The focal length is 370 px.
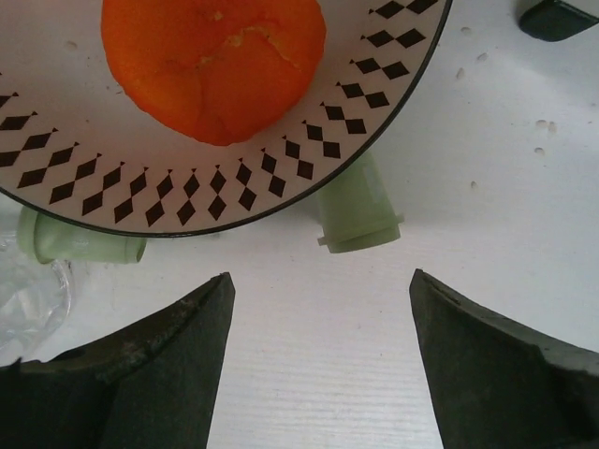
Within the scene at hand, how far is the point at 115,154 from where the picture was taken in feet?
0.49

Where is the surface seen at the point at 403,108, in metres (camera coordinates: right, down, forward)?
(0.043, -0.049, 0.151)

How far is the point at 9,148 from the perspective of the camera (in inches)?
5.17

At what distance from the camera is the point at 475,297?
0.546 ft

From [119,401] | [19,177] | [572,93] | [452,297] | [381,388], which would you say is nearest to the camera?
[119,401]

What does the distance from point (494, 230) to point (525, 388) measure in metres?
0.11

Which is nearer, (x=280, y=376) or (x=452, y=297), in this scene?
(x=452, y=297)

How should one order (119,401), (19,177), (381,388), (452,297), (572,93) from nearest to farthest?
1. (119,401)
2. (452,297)
3. (19,177)
4. (572,93)
5. (381,388)

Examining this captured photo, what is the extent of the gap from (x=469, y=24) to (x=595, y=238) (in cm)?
10.8

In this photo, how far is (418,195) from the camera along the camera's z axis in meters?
0.16

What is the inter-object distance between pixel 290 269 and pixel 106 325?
3.60 inches

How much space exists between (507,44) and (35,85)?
0.19m

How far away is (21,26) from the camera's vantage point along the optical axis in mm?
135

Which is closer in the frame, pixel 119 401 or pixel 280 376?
pixel 119 401

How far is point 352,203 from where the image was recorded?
13.5 cm

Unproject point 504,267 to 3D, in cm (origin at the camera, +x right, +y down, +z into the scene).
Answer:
(9.2, 1.9, 16.3)

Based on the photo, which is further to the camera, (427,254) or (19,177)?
(427,254)

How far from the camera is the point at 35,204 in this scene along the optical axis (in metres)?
0.13

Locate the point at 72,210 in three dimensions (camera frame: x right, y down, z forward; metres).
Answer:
(-0.084, -0.006, 0.134)

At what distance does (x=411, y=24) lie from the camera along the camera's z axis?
0.12 metres

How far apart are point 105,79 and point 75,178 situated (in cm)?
4.0

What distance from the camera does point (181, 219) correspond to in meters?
0.14

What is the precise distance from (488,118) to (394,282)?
0.08m
